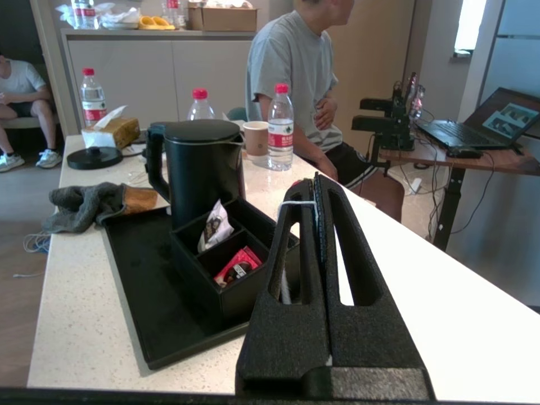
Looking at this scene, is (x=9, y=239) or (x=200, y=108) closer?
(x=200, y=108)

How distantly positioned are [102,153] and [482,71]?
1.640 meters

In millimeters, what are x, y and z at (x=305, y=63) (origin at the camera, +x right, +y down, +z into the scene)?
(133, -506, 1321)

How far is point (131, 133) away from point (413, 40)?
8.902 ft

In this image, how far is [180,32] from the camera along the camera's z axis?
2.086 meters

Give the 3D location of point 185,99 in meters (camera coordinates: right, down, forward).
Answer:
(-0.507, -0.619, 2.225)

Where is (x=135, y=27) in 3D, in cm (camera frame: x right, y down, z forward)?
(-73.8, -96.0, 202.9)

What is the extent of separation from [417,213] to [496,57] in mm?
1120

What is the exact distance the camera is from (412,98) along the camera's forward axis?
1.179 m

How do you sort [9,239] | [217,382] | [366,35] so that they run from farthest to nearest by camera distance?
[366,35] > [9,239] > [217,382]

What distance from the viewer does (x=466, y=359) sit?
400mm

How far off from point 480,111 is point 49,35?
7.442 ft

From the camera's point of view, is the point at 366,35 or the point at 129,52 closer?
the point at 129,52

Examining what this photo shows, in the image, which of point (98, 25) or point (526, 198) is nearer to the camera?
point (526, 198)

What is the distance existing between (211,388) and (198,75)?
209.1 cm

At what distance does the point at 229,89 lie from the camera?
2.314 metres

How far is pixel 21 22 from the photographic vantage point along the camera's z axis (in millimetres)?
3133

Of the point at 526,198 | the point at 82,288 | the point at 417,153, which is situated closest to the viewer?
the point at 82,288

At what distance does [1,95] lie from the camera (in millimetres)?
3095

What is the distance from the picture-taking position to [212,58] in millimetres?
2208

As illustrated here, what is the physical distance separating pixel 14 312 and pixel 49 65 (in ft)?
4.579

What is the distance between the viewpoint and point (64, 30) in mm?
1870

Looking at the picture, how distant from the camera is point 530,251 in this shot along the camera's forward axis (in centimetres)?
146.1
